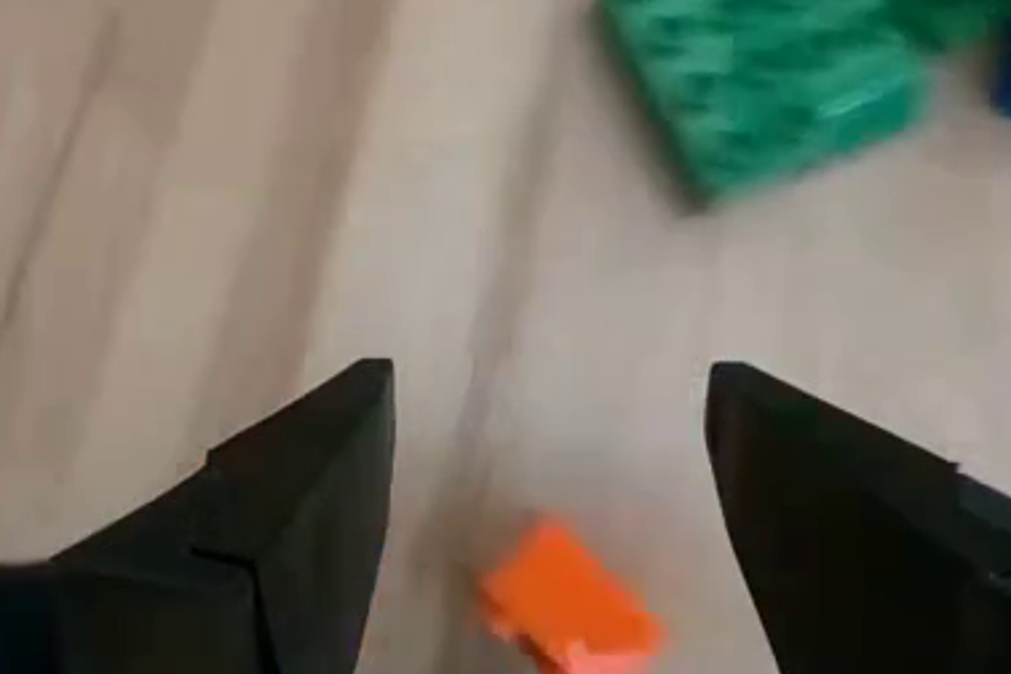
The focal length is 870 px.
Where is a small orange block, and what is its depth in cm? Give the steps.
Location: (565, 608)
Opposite edges: (532, 657), (613, 579)
Size in pixels = √((613 − 532)² + (657 − 579)²) = 112 px
Actual size ≈ 2.1 cm
Depth = focal length × actual size / size in pixels = 870 × 2.1 / 112 = 16.3 cm
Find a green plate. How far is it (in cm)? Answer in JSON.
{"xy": [768, 25], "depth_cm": 20.6}
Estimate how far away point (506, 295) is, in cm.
20.8
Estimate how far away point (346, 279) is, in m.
0.208
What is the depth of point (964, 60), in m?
0.227
